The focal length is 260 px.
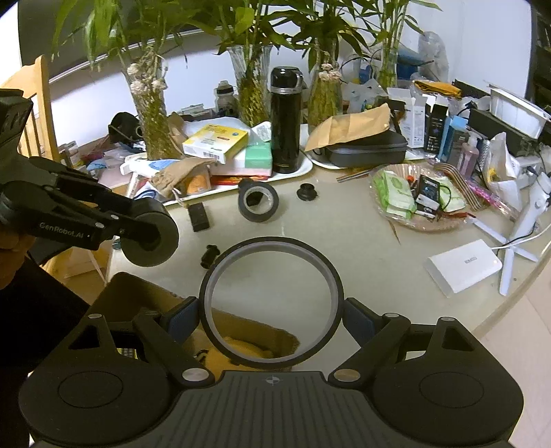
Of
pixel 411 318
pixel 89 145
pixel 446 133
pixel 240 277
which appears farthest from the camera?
pixel 89 145

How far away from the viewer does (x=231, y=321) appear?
256 mm

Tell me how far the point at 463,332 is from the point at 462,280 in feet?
1.124

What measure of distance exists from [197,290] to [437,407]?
0.359 meters

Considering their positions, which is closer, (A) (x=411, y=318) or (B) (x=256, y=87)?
(A) (x=411, y=318)

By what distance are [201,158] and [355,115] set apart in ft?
1.194

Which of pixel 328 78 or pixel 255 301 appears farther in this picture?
pixel 328 78

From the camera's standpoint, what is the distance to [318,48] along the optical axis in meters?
0.483

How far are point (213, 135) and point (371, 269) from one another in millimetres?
419

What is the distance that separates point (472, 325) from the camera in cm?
28.7

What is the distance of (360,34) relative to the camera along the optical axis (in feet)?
1.805

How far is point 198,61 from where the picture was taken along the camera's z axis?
883 millimetres

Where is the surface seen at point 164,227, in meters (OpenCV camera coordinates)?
(-0.098, -0.010, 0.217)

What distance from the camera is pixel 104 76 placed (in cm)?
76.1

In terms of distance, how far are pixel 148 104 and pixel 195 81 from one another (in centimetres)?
56.3

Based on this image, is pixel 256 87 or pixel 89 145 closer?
pixel 256 87

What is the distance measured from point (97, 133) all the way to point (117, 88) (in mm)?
232

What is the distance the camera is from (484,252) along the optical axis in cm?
35.5

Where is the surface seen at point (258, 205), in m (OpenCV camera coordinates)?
(-0.028, -0.066, 0.499)

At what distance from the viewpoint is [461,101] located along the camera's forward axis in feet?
2.094

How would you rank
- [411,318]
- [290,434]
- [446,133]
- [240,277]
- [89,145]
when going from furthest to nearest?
[89,145], [446,133], [240,277], [411,318], [290,434]

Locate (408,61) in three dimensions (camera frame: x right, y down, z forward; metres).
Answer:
(0.655, -0.860, 0.896)

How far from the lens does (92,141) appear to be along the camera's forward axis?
0.919m
